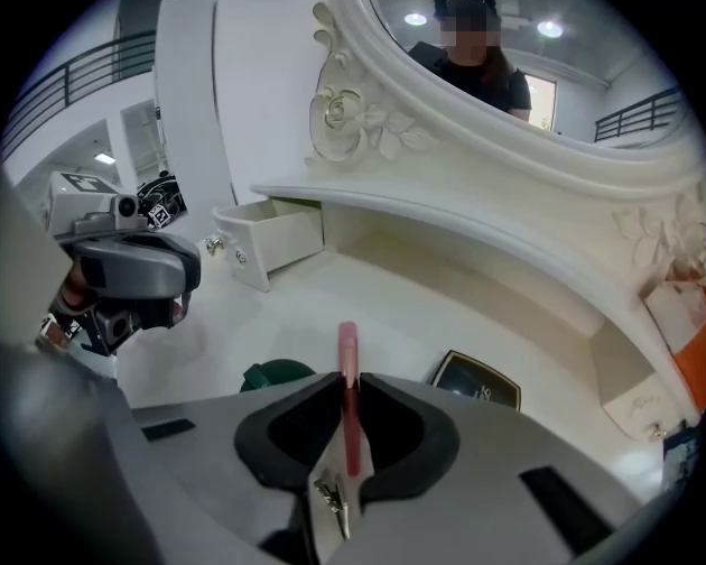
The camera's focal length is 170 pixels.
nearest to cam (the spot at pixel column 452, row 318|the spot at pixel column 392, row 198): the spot at pixel column 392, row 198
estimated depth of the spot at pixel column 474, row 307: 15.7 cm
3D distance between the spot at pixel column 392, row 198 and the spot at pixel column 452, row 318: 12.1 cm
